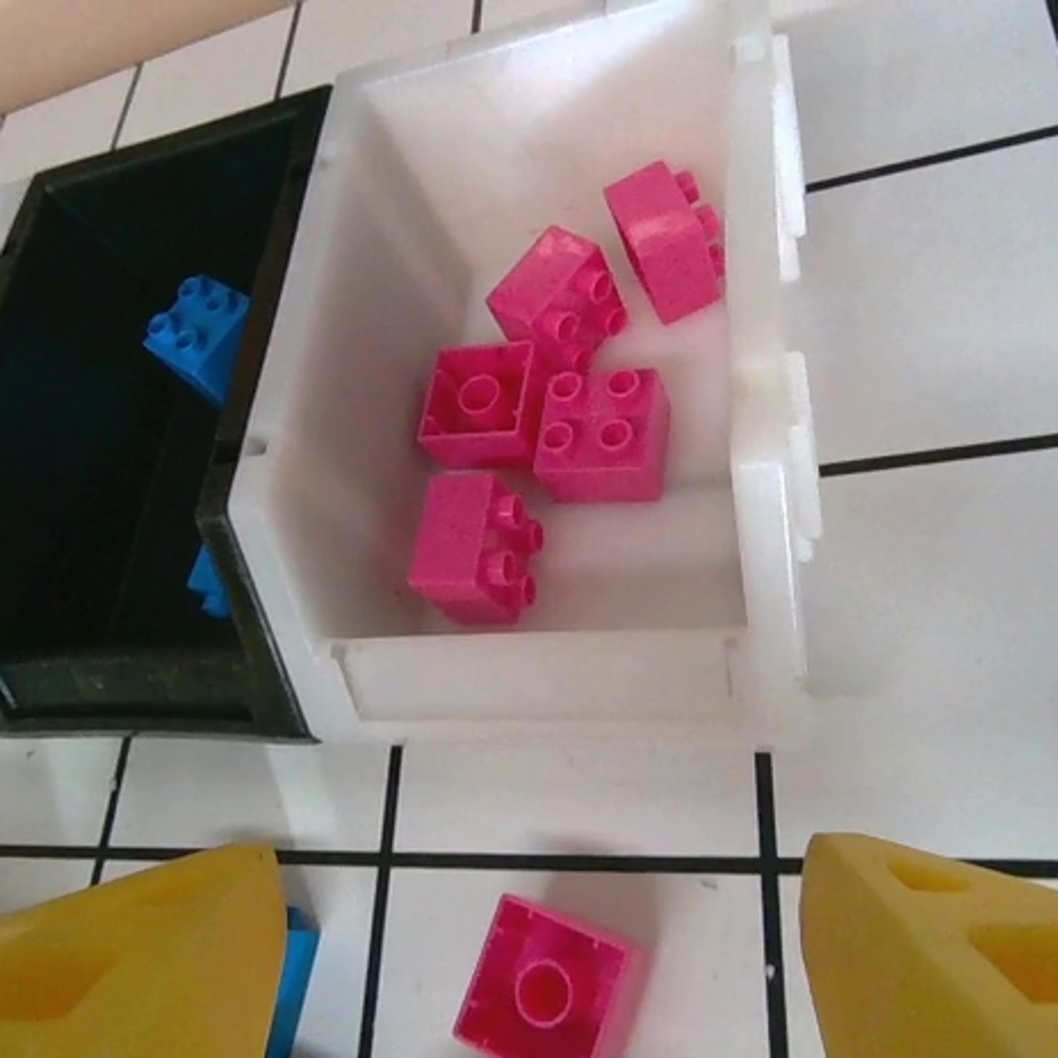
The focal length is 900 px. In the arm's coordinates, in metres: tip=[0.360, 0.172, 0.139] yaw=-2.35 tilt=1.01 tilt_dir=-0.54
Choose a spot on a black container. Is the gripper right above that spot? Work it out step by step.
Black container: pixel (69, 479)
Spot straight below the gripper: (747, 970)
Gap right in the picture: about -0.193 m
Gap up in the picture: about 0.153 m
Picture right, in the arm's axes = (cos(yaw), sin(yaw)) = (cos(-2.35), sin(-2.35)) = (-0.703, -0.711)
Picture up, in the arm's axes = (-sin(yaw), cos(yaw)) = (0.711, -0.703)
Move = gap right * picture right + gap up * picture up = -0.193 * (-0.703, -0.711) + 0.153 * (0.711, -0.703) = (0.244, 0.030) m
Goal = tip + move = (0.360, 0.172) + (0.244, 0.030) = (0.604, 0.202) m
Distance to move = sqrt(0.244^2 + 0.030^2) = 0.246 m
Lined up (within 0.02 m)? 0.246 >= 0.02, so no
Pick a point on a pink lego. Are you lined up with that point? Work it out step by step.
Pink lego: pixel (671, 233)
Spot straight below the gripper: (747, 970)
Gap right in the picture: about 0.011 m (measured parallel to the ground, though from here the point appears left of the landing spot)
Gap up in the picture: about 0.182 m
Picture right, in the arm's axes = (cos(yaw), sin(yaw)) = (cos(-2.35), sin(-2.35)) = (-0.703, -0.711)
Picture up, in the arm's axes = (-sin(yaw), cos(yaw)) = (0.711, -0.703)
Move = gap right * picture right + gap up * picture up = 0.011 * (-0.703, -0.711) + 0.182 * (0.711, -0.703) = (0.122, -0.136) m
Goal = tip + move = (0.360, 0.172) + (0.122, -0.136) = (0.482, 0.036) m
Distance to move = sqrt(0.122^2 + (-0.136)^2) = 0.183 m
Lined up (within 0.02 m)? 0.183 >= 0.02, so no
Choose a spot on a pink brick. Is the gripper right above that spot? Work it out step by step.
Pink brick: pixel (605, 420)
Spot straight below the gripper: (747, 970)
Gap right in the picture: about -0.015 m
Gap up in the picture: about 0.134 m
Picture right, in the arm's axes = (cos(yaw), sin(yaw)) = (cos(-2.35), sin(-2.35)) = (-0.703, -0.711)
Picture up, in the arm's axes = (-sin(yaw), cos(yaw)) = (0.711, -0.703)
Move = gap right * picture right + gap up * picture up = -0.015 * (-0.703, -0.711) + 0.134 * (0.711, -0.703) = (0.106, -0.084) m
Goal = tip + move = (0.360, 0.172) + (0.106, -0.084) = (0.466, 0.088) m
Distance to move = sqrt(0.106^2 + (-0.084)^2) = 0.135 m
Lined up (within 0.02 m)? 0.135 >= 0.02, so no
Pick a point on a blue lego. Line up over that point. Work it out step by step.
Blue lego: pixel (190, 336)
Spot straight below the gripper: (747, 970)
Gap right in the picture: about -0.143 m
Gap up in the picture: about 0.189 m
Picture right, in the arm's axes = (cos(yaw), sin(yaw)) = (cos(-2.35), sin(-2.35)) = (-0.703, -0.711)
Picture up, in the arm's axes = (-sin(yaw), cos(yaw)) = (0.711, -0.703)
Move = gap right * picture right + gap up * picture up = -0.143 * (-0.703, -0.711) + 0.189 * (0.711, -0.703) = (0.235, -0.031) m
Goal = tip + move = (0.360, 0.172) + (0.235, -0.031) = (0.595, 0.141) m
Distance to move = sqrt(0.235^2 + (-0.031)^2) = 0.237 m
Lined up before the move (within 0.02 m)? 0.237 >= 0.02, so no
